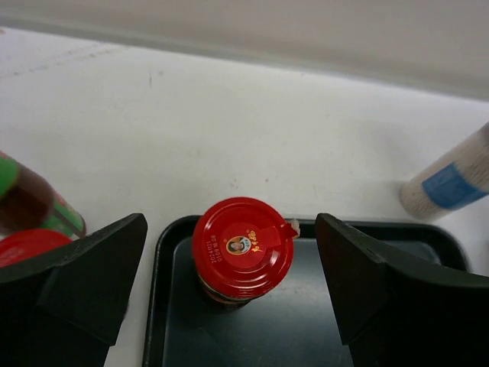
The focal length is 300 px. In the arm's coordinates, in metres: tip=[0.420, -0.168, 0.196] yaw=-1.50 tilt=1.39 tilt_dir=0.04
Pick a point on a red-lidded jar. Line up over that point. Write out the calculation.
Red-lidded jar: pixel (243, 244)
Where the gripper would land: (220, 248)
Offset right in the image: about 0.015 m
Offset up in the image: about 0.003 m
Image right, in the arm's axes = (cos(yaw), sin(yaw)) = (cos(-1.50), sin(-1.50)) = (0.071, -0.997)
Image up, in the arm's axes = (-sin(yaw), cos(yaw)) = (0.997, 0.071)
Move = offset right * image right + offset up * image up = 0.015 * (0.071, -0.997) + 0.003 * (0.997, 0.071) = (0.004, -0.015) m
Target = tip + move = (0.420, -0.168) + (0.004, -0.015) = (0.424, -0.183) m
Distance to move = sqrt(0.004^2 + (-0.015)^2) = 0.016 m
Lined up before moving (within 0.02 m)? 0.016 < 0.02, so yes
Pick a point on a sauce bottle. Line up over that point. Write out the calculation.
Sauce bottle: pixel (31, 204)
Where the gripper would land: (220, 248)
Offset right in the image: about -0.136 m
Offset up in the image: about 0.037 m
Image right, in the arm's axes = (cos(yaw), sin(yaw)) = (cos(-1.50), sin(-1.50)) = (0.071, -0.997)
Image up, in the arm's axes = (-sin(yaw), cos(yaw)) = (0.997, 0.071)
Move = offset right * image right + offset up * image up = -0.136 * (0.071, -0.997) + 0.037 * (0.997, 0.071) = (0.027, 0.138) m
Target = tip + move = (0.420, -0.168) + (0.027, 0.138) = (0.447, -0.030) m
Distance to move = sqrt(0.027^2 + 0.138^2) = 0.141 m
Lined up before moving (within 0.02 m)? 0.141 >= 0.02, so no
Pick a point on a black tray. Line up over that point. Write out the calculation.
Black tray: pixel (286, 328)
Where the gripper would land: (220, 248)
Offset right in the image: about 0.082 m
Offset up in the image: about -0.038 m
Image right, in the arm's axes = (cos(yaw), sin(yaw)) = (cos(-1.50), sin(-1.50)) = (0.071, -0.997)
Image up, in the arm's axes = (-sin(yaw), cos(yaw)) = (0.997, 0.071)
Move = offset right * image right + offset up * image up = 0.082 * (0.071, -0.997) + (-0.038) * (0.997, 0.071) = (-0.032, -0.084) m
Target = tip + move = (0.420, -0.168) + (-0.032, -0.084) = (0.388, -0.252) m
Distance to move = sqrt((-0.032)^2 + (-0.084)^2) = 0.090 m
Lined up before moving (within 0.02 m)? 0.090 >= 0.02, so no
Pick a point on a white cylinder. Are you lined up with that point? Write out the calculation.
White cylinder: pixel (454, 183)
Where the gripper would land: (220, 248)
Offset right in the image: about 0.246 m
Offset up in the image: about 0.093 m
Image right, in the arm's axes = (cos(yaw), sin(yaw)) = (cos(-1.50), sin(-1.50)) = (0.071, -0.997)
Image up, in the arm's axes = (-sin(yaw), cos(yaw)) = (0.997, 0.071)
Move = offset right * image right + offset up * image up = 0.246 * (0.071, -0.997) + 0.093 * (0.997, 0.071) = (0.110, -0.239) m
Target = tip + move = (0.420, -0.168) + (0.110, -0.239) = (0.530, -0.407) m
Distance to move = sqrt(0.110^2 + (-0.239)^2) = 0.263 m
Lined up (within 0.02 m)? 0.263 >= 0.02, so no
